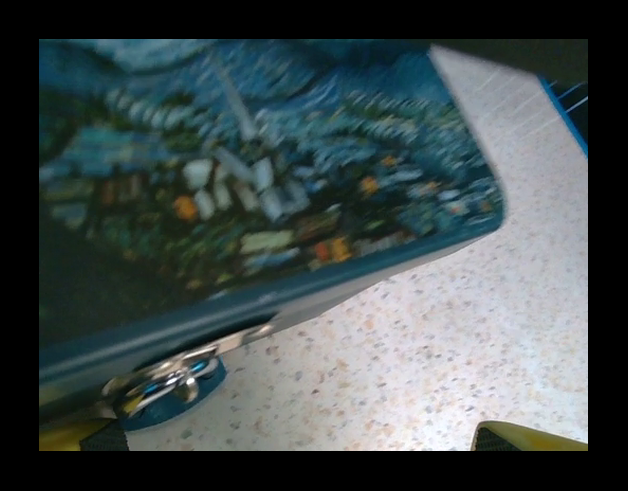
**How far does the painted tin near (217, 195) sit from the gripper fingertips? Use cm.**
6.1 cm

